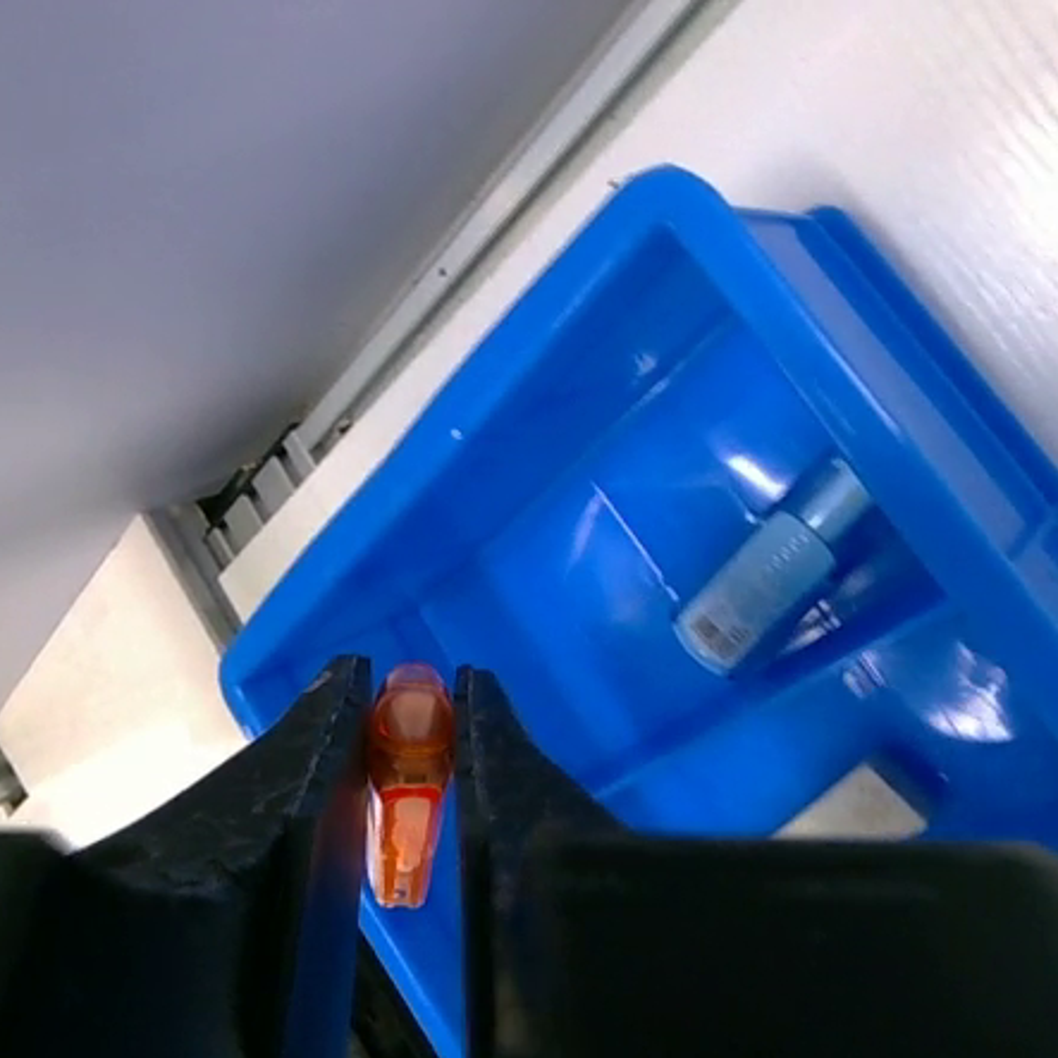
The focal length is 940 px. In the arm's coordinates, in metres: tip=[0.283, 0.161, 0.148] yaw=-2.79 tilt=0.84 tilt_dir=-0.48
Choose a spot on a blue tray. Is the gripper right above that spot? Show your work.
Blue tray: at (703, 347)
Going straight down, the gripper lands at: (730, 531)
Gap right in the image ≈ -0.012 m
Gap up in the image ≈ 0.047 m
Image right, in the arm's axes = (cos(yaw), sin(yaw)) = (cos(-2.79), sin(-2.79)) = (-0.939, -0.344)
Image up, in the arm's axes = (-sin(yaw), cos(yaw)) = (0.344, -0.939)
Move = gap right × image right + gap up × image up = -0.012 × (-0.939, -0.344) + 0.047 × (0.344, -0.939) = (0.027, -0.040) m
Target = tip + move = (0.283, 0.161) + (0.027, -0.040) = (0.310, 0.121) m
Distance to move = √(0.027² + (-0.040)²) = 0.048 m
Lined up (within 0.02 m)? 0.048 ≥ 0.02, so no
